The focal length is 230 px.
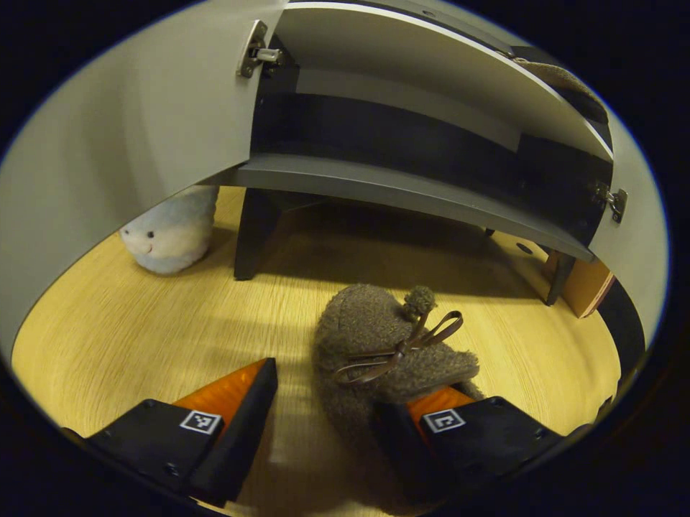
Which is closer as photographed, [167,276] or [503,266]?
[167,276]

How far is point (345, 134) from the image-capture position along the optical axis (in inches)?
14.36

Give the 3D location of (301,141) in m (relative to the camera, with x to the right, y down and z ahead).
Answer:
(-0.069, -0.228, 0.343)

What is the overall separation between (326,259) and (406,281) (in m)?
0.100

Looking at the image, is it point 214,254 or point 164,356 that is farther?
point 214,254

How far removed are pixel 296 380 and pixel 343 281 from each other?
132 mm

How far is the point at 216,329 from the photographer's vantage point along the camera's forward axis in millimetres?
163

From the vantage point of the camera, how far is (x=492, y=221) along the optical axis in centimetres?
18.5

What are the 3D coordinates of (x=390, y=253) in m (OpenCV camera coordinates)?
(0.063, -0.007, 0.314)

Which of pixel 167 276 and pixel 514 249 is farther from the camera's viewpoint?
pixel 514 249

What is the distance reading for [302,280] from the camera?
237mm

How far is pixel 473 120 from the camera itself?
0.317 metres

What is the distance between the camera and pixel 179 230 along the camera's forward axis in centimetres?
17.2

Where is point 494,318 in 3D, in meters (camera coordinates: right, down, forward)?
(0.189, 0.083, 0.235)

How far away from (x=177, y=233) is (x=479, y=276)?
15.26 inches

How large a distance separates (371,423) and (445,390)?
4.2 centimetres

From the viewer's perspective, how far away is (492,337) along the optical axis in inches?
8.22

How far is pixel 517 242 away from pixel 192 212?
0.660m

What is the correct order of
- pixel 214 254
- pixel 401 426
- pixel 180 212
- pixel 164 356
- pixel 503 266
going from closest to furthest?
pixel 401 426
pixel 164 356
pixel 180 212
pixel 214 254
pixel 503 266

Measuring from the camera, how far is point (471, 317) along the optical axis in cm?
23.2

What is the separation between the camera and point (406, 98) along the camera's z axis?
0.994ft

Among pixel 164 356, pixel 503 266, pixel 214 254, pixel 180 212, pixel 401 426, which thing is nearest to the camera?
pixel 401 426

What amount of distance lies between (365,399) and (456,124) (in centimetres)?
48.3
